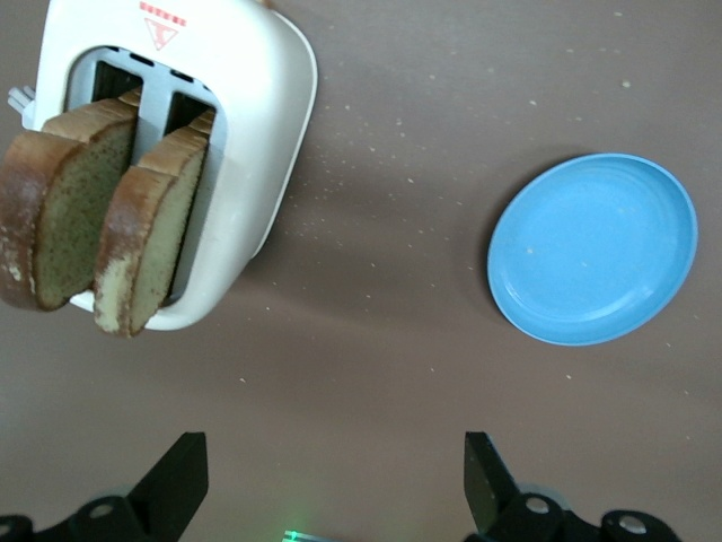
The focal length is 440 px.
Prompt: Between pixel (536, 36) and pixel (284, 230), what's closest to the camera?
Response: pixel (536, 36)

